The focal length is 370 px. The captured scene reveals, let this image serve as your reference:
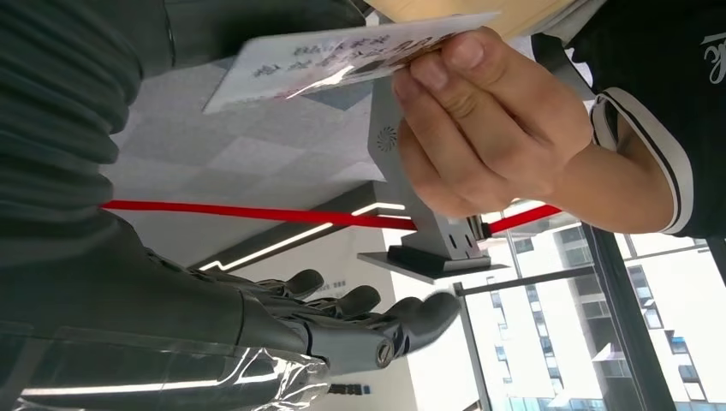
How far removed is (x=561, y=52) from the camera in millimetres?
792

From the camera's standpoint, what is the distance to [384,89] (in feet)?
4.83

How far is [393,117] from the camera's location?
142.8 cm

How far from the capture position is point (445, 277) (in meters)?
1.10

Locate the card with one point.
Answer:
(342, 51)

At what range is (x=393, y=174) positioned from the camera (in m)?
1.41
